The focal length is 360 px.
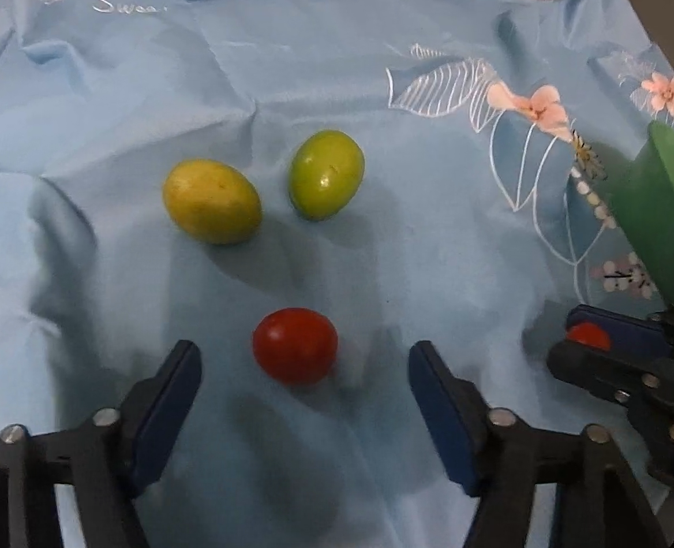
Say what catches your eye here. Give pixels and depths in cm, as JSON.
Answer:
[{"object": "gripped tomato", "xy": [590, 335], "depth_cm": 13.4}, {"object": "cloth", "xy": [252, 80], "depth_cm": 18.1}]

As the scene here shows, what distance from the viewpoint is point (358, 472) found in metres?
0.120

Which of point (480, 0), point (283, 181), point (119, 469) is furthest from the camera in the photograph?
point (480, 0)

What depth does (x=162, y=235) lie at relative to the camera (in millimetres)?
148

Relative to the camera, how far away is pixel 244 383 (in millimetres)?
128

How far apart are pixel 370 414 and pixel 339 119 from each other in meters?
0.148

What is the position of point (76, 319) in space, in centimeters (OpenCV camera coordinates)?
(-10.2, 1.9, 11.2)

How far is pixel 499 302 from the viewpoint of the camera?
163mm

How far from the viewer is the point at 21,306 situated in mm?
89

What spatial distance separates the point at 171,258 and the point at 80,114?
0.113 metres

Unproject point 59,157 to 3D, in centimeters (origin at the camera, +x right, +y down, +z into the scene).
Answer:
(-13.5, -5.6, 12.7)

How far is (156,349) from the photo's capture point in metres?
0.126

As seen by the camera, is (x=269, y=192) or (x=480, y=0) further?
(x=480, y=0)

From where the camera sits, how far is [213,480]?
10.8cm

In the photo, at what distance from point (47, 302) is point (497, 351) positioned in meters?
0.189

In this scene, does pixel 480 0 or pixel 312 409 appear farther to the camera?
pixel 480 0

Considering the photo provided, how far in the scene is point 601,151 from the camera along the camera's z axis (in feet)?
0.866

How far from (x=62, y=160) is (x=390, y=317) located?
17.1cm
